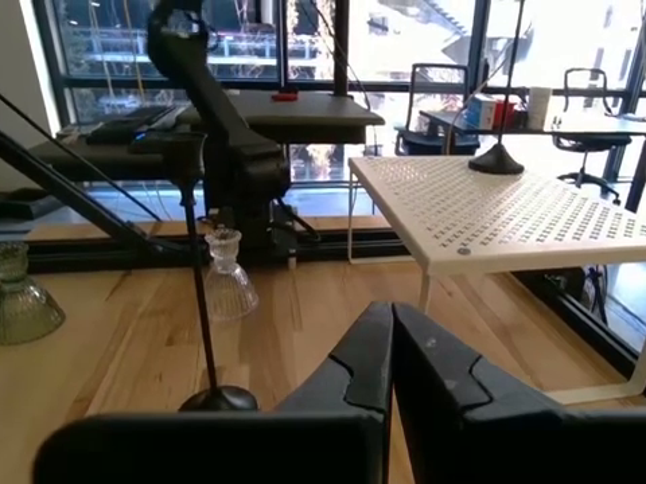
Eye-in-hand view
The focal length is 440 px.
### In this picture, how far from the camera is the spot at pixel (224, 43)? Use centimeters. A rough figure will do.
315cm.

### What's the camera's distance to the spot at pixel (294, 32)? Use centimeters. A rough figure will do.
316cm.

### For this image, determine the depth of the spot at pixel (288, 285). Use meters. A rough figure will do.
0.57m.

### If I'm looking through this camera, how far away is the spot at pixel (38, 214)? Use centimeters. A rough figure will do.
313cm.

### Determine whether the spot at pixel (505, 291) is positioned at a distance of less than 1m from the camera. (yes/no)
Yes.

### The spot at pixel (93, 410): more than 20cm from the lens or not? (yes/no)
Yes.

